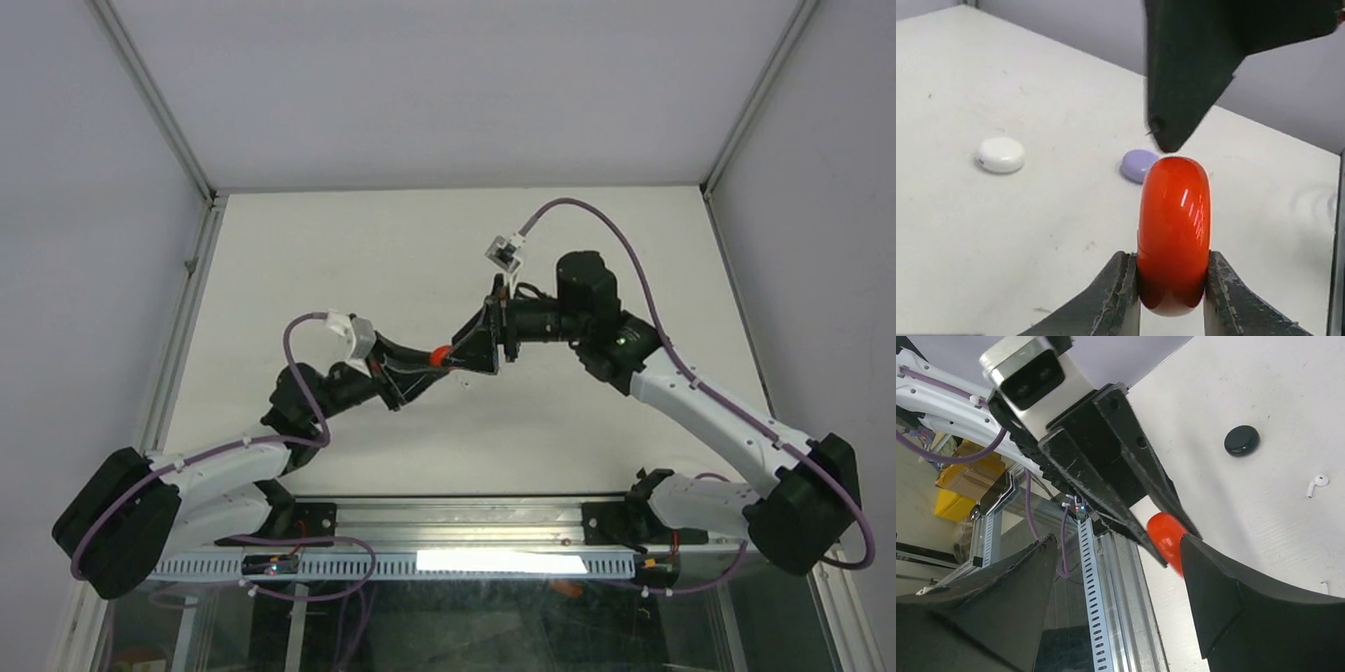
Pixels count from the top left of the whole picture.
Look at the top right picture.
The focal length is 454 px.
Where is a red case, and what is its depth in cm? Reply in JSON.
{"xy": [1173, 231], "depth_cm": 12.0}
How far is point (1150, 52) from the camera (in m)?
0.140
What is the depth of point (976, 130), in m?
0.520
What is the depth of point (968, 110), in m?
0.548
